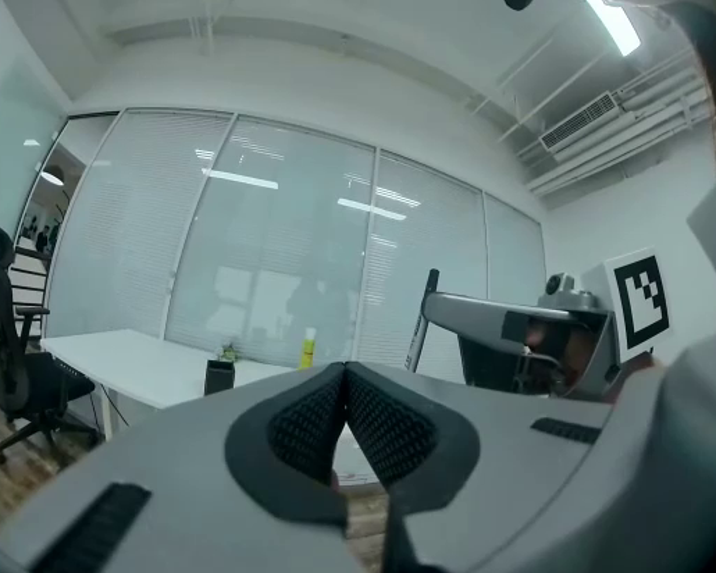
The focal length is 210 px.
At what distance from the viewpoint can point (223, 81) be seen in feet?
3.237

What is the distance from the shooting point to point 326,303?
3.878 feet

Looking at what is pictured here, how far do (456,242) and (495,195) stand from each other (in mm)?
840

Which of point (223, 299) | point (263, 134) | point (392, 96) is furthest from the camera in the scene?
point (392, 96)

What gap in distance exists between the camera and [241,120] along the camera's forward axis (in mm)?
1068

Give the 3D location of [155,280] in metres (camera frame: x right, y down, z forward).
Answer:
(-1.113, -0.007, 0.860)

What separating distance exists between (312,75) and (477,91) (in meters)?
1.675

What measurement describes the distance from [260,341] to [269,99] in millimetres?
1697

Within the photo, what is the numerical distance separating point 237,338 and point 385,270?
95.7cm

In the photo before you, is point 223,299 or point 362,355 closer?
point 223,299

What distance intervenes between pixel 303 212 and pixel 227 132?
2.622 ft

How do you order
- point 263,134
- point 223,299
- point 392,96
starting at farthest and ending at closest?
point 392,96 > point 263,134 > point 223,299

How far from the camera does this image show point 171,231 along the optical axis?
90.4 cm

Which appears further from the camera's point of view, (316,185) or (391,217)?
(391,217)

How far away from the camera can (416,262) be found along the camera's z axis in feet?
4.609

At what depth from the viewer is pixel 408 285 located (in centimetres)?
136.8

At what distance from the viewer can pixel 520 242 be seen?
1844mm

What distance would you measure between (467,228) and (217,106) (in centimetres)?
216.1

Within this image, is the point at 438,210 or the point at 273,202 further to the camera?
the point at 438,210

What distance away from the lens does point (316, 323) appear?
1157 mm

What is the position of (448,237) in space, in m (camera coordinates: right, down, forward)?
(0.694, -0.365, 1.522)

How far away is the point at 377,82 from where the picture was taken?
1455mm

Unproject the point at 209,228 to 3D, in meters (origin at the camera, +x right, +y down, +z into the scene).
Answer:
(-0.842, -0.316, 0.989)
